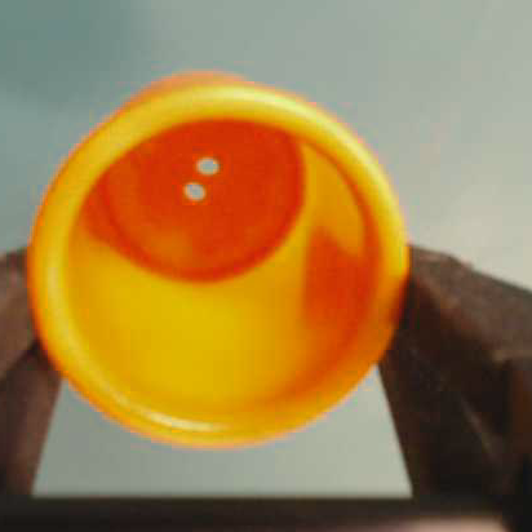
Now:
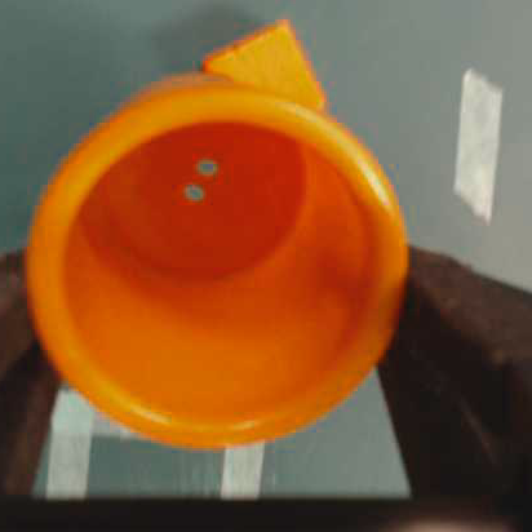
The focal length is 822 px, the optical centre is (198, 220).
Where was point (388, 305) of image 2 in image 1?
moved
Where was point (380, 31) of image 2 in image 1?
out of view
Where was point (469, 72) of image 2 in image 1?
out of view
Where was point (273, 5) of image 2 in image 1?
out of view
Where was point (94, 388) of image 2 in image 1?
moved
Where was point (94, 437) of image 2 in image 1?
out of view
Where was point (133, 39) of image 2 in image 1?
out of view
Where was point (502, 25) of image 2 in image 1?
out of view
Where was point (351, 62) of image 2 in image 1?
out of view
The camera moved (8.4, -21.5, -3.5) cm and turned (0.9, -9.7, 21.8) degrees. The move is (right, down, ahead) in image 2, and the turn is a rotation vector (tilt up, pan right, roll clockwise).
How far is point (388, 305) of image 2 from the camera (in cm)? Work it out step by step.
In image 1: it moved, so can't triangulate
Depth ≈ 12.3 cm
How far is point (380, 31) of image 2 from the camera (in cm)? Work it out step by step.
In image 1: out of view, so can't triangulate
Depth ≈ 22.6 cm
